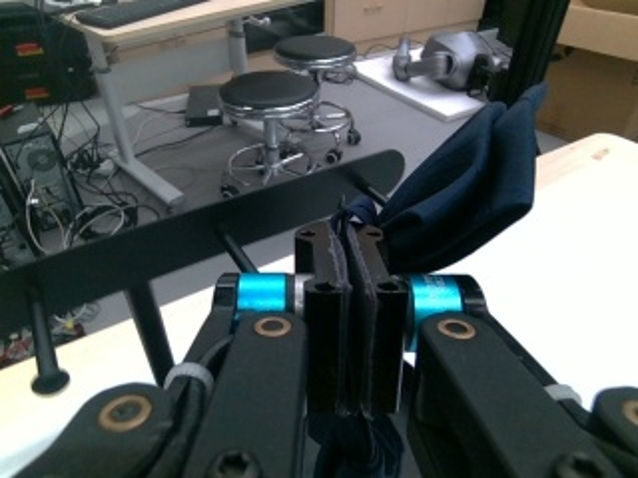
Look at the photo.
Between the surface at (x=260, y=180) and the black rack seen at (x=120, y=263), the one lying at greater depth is the surface at (x=260, y=180).
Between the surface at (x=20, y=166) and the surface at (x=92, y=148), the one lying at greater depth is the surface at (x=92, y=148).
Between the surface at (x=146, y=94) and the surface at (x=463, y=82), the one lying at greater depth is the surface at (x=463, y=82).
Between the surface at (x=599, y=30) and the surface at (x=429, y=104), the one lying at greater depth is the surface at (x=429, y=104).
